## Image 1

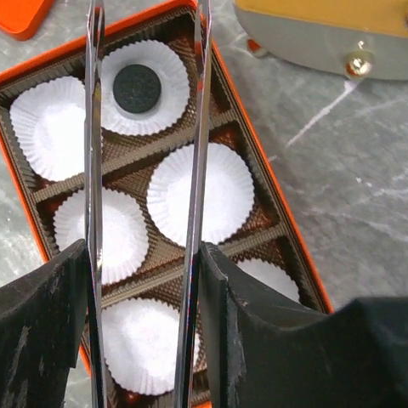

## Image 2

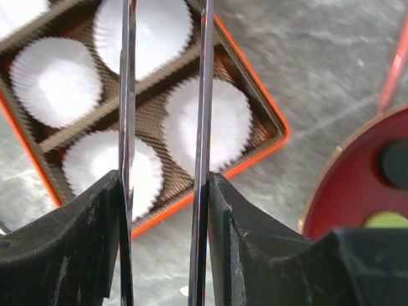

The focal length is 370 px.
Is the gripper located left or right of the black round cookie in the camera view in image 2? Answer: left
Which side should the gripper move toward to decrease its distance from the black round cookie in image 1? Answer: left
